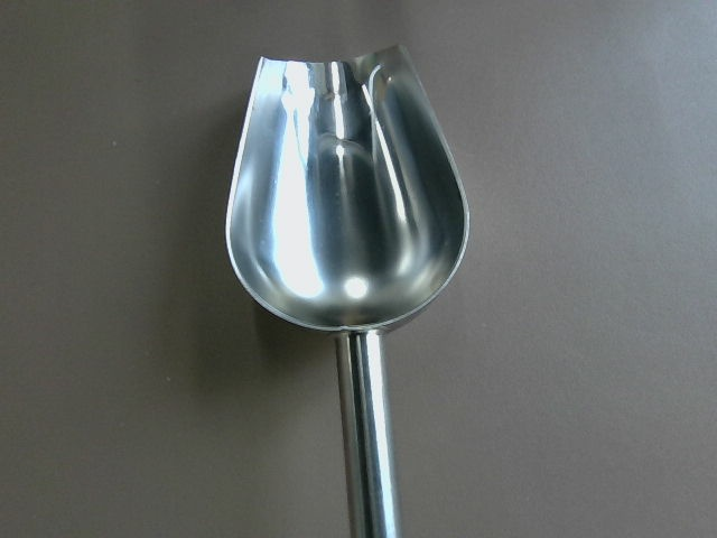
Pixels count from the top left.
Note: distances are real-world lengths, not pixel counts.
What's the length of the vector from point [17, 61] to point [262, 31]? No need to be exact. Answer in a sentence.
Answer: Measured in 3D, the distance from point [17, 61] to point [262, 31] is 13 centimeters.
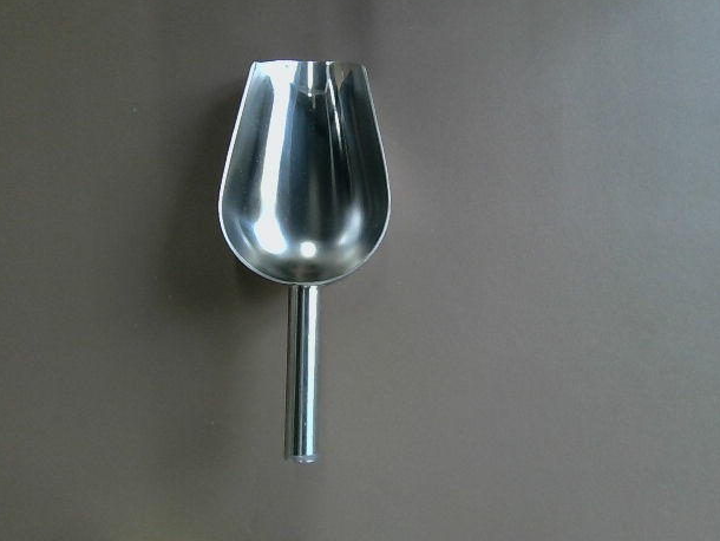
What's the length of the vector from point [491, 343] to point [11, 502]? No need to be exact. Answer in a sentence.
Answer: Measured in 3D, the distance from point [491, 343] to point [11, 502] is 32 centimeters.
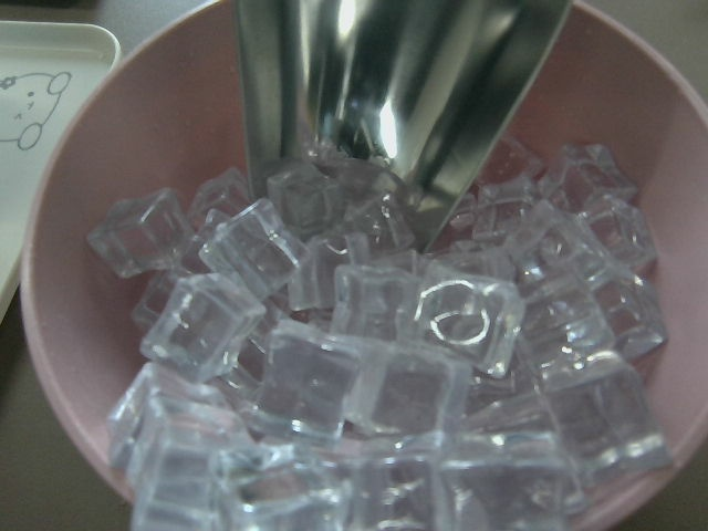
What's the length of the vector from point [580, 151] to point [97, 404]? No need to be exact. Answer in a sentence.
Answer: Measured in 3D, the distance from point [580, 151] to point [97, 404] is 18 centimeters.
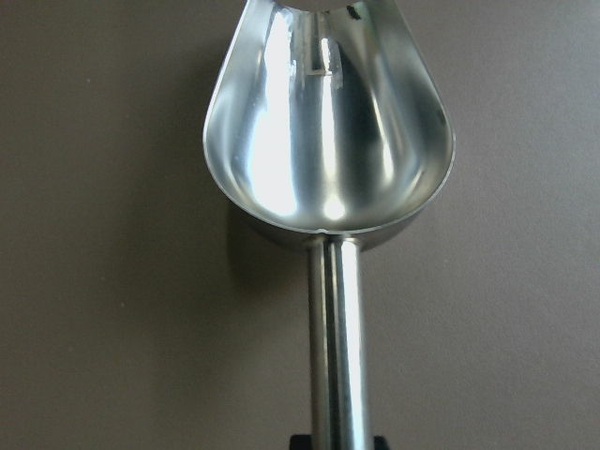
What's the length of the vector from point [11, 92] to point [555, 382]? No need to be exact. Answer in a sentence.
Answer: Measured in 3D, the distance from point [11, 92] to point [555, 382] is 30 centimeters.
